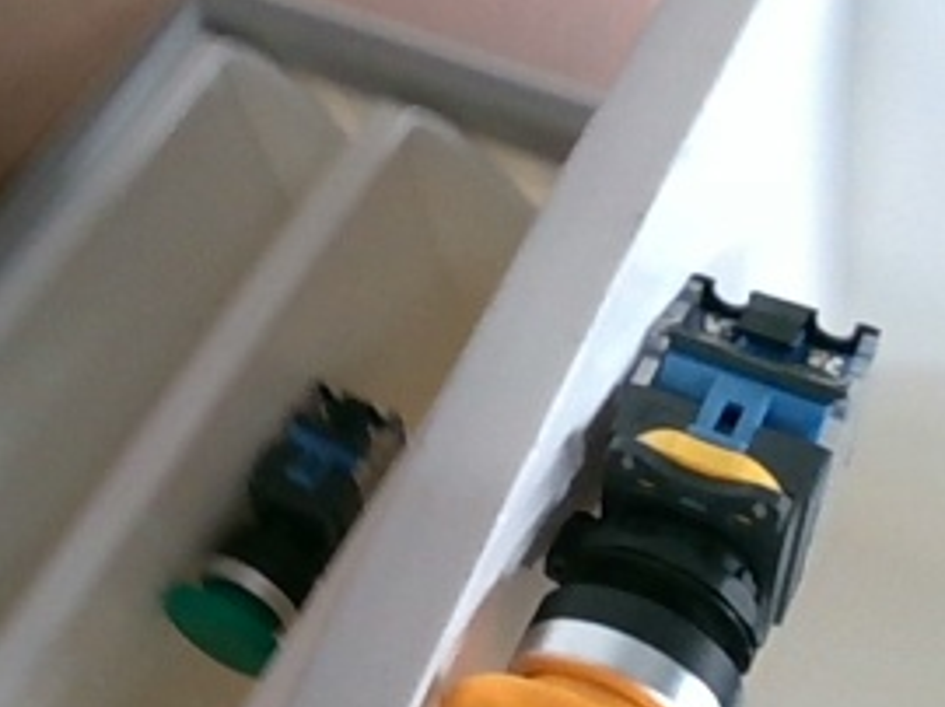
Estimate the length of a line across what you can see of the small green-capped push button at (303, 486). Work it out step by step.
Physical span ≈ 8.1 cm
Edge pixels: (202, 650), (359, 397)
Apparent span = √((359 − 202)² + (650 − 397)²) = 298 px
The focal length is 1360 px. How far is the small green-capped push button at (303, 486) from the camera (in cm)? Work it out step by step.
Distance from the camera = focal length × physical span / apparent span = 1360 × 8.1 / 298 = 37.0 cm
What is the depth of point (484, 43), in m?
0.598
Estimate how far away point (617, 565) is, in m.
0.180
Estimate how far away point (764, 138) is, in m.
0.234
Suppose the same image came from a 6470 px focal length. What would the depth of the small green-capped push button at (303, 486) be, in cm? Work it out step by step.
Distance from the camera = focal length × physical span / apparent span = 6470 × 8.1 / 298 = 175.9 cm
